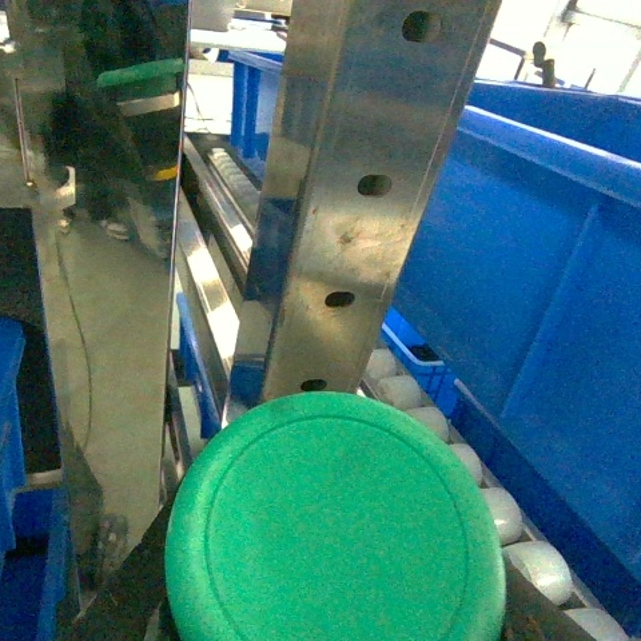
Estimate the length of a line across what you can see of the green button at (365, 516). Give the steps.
True size ~ 3.9 cm
Endpoints: (172, 516), (489, 516)
Size in pixels = 489 - 172 = 317 px
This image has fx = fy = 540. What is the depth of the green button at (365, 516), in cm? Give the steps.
Distance = focal length * true size / size in pixels = 540 * 3.9 / 317 = 6.6 cm
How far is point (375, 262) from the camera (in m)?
0.20
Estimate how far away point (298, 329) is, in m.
0.22
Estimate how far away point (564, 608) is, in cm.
30.2
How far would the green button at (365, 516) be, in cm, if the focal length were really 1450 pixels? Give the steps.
Distance = focal length * true size / size in pixels = 1450 * 3.9 / 317 = 17.8 cm
